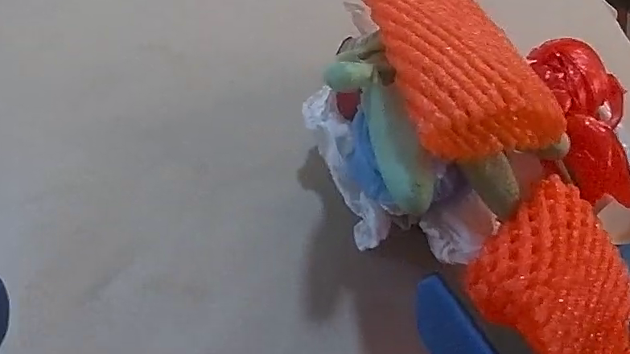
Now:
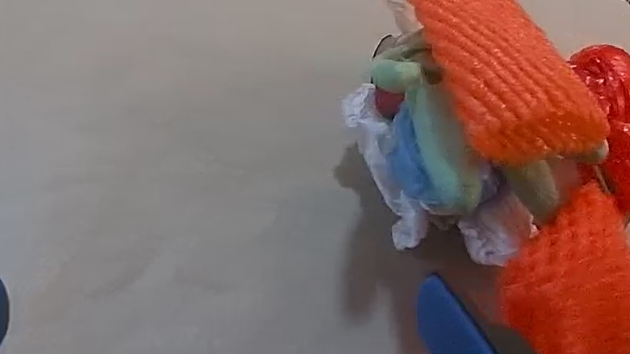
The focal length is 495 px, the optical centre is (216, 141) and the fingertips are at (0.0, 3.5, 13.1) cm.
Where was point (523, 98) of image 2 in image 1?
[474, 95]
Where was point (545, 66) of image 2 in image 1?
[499, 62]
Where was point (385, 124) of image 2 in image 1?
[346, 125]
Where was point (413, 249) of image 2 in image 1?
[374, 250]
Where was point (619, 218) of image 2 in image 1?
[586, 211]
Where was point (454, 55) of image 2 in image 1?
[406, 55]
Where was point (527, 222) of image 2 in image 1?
[489, 219]
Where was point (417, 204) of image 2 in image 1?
[376, 205]
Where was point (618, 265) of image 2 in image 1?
[588, 259]
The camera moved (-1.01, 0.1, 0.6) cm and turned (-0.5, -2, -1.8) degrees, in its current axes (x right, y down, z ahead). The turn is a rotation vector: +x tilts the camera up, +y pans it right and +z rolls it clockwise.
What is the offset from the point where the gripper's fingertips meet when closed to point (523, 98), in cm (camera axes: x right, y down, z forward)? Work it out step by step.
In image 1: (474, 95)
Lens distortion: too large to triangulate
Depth by eye ~ 16.4 cm
Right of the camera ~ 11.8 cm
Down from the camera ~ -1.6 cm
Offset = (right, down, depth) - fingertips = (11.8, -1.6, 16.4) - (0.0, 3.5, 13.1) = (11.8, -5.1, 3.3) cm
Would closing now pinch that exact spot? no
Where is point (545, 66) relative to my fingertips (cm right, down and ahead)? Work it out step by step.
In image 1: (499, 62)
Lens distortion: too large to triangulate
Depth by eye ~ 17.5 cm
Right of the camera ~ 14.0 cm
Down from the camera ~ -3.2 cm
Offset = (right, down, depth) - fingertips = (14.0, -3.2, 17.5) - (0.0, 3.5, 13.1) = (14.0, -6.7, 4.4) cm
Would closing now pinch that exact spot? no
